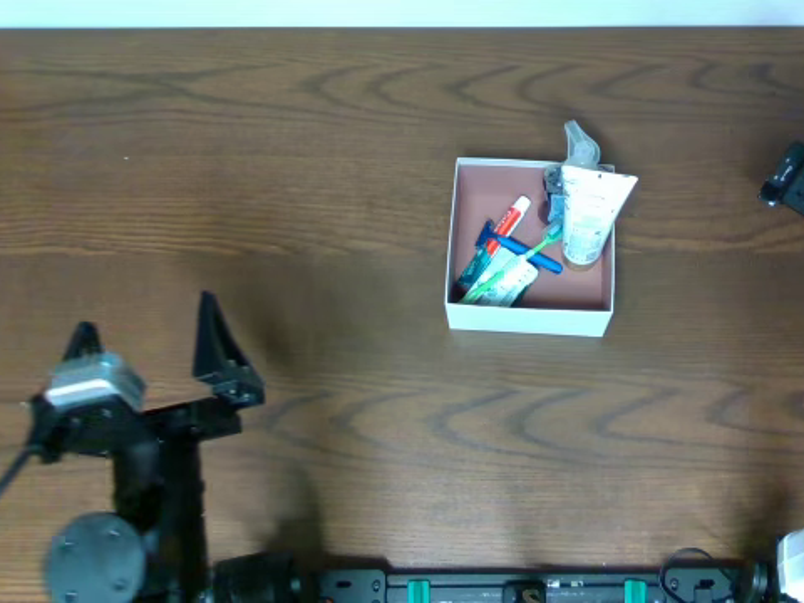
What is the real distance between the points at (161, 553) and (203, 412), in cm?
9.4
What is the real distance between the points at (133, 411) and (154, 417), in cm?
1.8
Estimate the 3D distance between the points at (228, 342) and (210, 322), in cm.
3.1
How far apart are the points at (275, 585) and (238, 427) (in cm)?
20.8
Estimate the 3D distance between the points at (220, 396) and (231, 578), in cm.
23.1
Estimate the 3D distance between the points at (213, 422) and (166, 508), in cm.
6.3
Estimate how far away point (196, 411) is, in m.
0.501
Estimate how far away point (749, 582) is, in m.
0.718
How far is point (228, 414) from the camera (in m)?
0.545
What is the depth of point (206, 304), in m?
0.546
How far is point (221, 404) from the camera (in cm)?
54.6
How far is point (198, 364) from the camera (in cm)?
51.1
